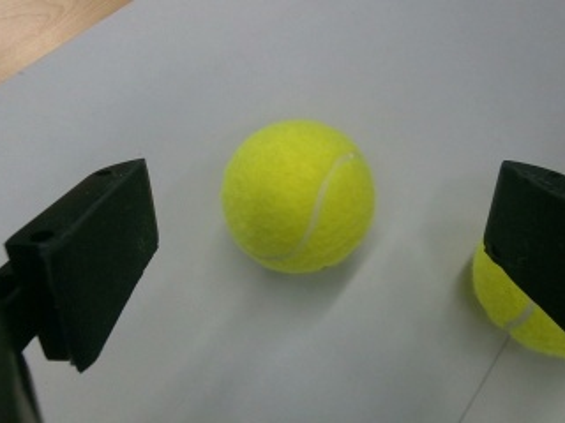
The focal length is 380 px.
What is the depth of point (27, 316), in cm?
6.4
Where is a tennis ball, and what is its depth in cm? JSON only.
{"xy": [297, 189], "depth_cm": 13.8}
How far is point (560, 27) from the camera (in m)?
0.28
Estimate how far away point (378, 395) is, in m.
0.17
